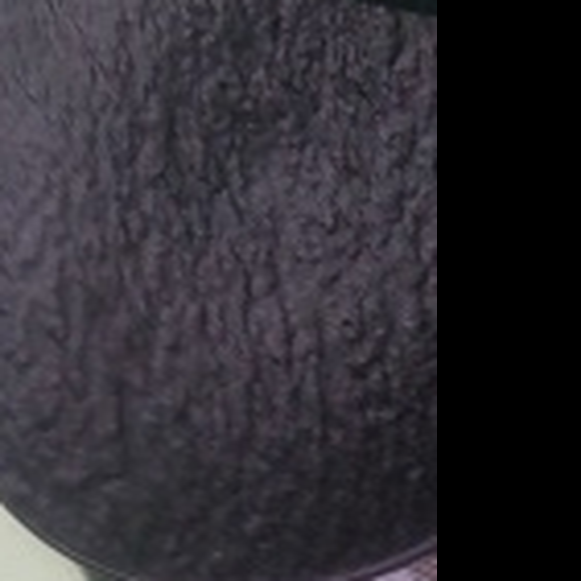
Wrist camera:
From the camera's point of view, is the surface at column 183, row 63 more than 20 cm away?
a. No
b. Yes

b

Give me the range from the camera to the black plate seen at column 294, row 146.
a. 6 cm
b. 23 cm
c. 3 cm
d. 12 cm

b

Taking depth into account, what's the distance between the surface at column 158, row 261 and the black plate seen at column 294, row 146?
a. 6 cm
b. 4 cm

b

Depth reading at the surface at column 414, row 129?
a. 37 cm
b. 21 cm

b

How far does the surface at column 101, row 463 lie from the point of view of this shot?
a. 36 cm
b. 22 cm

b

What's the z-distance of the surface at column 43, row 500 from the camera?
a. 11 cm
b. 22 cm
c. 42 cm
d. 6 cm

b

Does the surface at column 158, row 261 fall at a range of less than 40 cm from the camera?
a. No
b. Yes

b

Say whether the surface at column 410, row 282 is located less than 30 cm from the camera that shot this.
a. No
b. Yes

b

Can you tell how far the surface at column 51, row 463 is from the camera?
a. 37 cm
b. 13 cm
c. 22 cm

c

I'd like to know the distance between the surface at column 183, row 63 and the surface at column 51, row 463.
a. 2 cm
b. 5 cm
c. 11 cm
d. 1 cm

c

